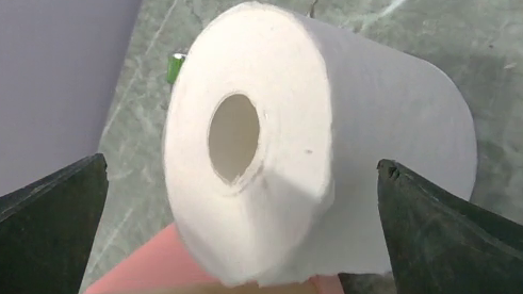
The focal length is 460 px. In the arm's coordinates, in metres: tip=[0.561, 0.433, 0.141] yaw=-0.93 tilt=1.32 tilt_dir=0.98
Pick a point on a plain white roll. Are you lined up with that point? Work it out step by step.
Plain white roll: at (303, 103)
Where the gripper would land if lowered straight down: (286, 171)
Error right in the picture ≈ 0.009 m
Error up in the picture ≈ 0.022 m
Picture right, in the arm's axes = (cos(yaw), sin(yaw)) = (cos(-0.93), sin(-0.93)) = (0.598, -0.802)
Picture up, in the arm's axes = (-sin(yaw), cos(yaw)) = (0.802, 0.598)
Move = error right × picture right + error up × picture up = 0.009 × (0.598, -0.802) + 0.022 × (0.802, 0.598) = (0.023, 0.006) m
Target = tip + move = (0.561, 0.433) + (0.023, 0.006) = (0.584, 0.439) m
Distance to move = √(0.023² + 0.006²) = 0.024 m
Lined up (within 0.02 m)? 0.024 ≥ 0.02, so no
